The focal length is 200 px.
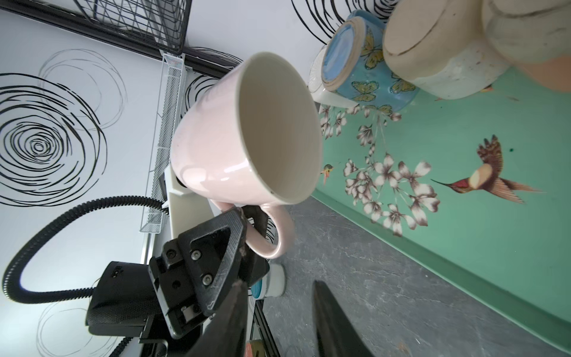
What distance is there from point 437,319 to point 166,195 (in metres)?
0.32

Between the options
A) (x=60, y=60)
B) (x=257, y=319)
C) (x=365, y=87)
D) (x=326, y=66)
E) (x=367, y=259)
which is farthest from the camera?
(x=257, y=319)

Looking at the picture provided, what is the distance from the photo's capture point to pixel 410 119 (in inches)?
10.90

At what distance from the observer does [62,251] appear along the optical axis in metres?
0.54

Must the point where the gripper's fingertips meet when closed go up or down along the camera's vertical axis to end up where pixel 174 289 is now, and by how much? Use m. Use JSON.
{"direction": "down", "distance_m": 0.034}

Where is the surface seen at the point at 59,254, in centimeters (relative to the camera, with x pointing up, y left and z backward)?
(-19.4, 59.8, -54.1)

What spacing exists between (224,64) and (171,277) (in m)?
0.64

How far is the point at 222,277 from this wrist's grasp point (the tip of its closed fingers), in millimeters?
70

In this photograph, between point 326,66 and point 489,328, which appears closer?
point 489,328

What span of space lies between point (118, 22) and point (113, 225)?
510mm

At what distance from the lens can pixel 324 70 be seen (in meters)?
0.29

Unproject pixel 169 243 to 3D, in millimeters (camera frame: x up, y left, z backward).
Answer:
(-53, 95, -172)

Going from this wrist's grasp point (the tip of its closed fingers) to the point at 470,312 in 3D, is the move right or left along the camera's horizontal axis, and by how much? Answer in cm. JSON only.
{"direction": "right", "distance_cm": 18.7}

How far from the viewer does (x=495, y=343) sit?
17.7 centimetres

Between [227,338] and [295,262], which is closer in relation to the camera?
[227,338]

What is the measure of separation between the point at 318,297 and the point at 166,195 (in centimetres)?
18.6

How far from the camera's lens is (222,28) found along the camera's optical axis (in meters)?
0.51

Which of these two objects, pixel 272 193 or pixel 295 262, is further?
pixel 295 262

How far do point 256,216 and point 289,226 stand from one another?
3.7 cm

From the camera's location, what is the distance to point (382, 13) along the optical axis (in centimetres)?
36.0

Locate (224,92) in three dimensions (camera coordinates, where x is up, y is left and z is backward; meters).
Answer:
(0.042, 0.029, -0.105)

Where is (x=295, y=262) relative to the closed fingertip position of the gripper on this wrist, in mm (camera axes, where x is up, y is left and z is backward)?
(-160, -42, -436)

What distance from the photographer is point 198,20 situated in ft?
1.63

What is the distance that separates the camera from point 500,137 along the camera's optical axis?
0.621 feet

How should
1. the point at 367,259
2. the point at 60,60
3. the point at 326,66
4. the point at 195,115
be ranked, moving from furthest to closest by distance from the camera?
the point at 60,60
the point at 367,259
the point at 326,66
the point at 195,115

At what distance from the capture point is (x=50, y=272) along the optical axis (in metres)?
0.54

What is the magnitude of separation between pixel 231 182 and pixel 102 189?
66.5 centimetres
